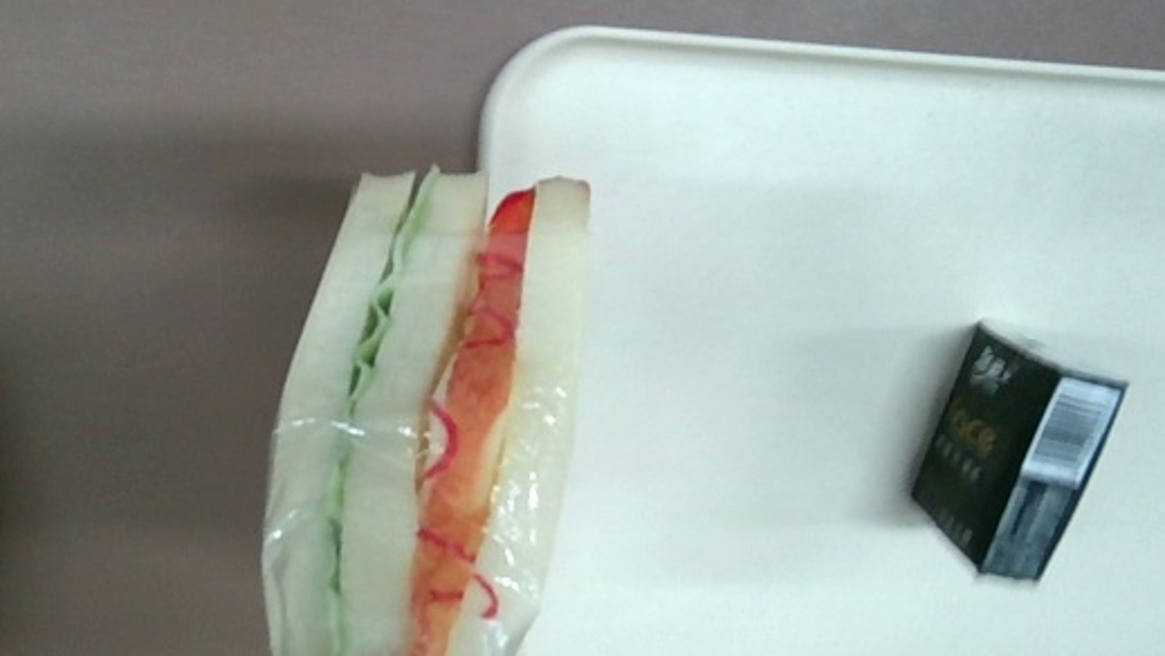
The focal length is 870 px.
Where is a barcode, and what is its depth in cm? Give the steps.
Location: (1074, 430)
Edges: (1046, 481), (1094, 382)
Span in the image = √((1094 − 1046)² + (481 − 382)²) = 110 px
Actual span ≈ 3.3 cm
Depth = focal length × actual span ÷ span in the image = 870 × 3.3 ÷ 110 = 26.1 cm
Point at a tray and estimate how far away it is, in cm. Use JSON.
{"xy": [795, 189], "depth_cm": 29.8}
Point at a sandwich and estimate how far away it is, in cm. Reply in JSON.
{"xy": [427, 486], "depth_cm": 12.4}
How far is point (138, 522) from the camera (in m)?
0.338
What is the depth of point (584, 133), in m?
0.293
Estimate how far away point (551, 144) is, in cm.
29.4
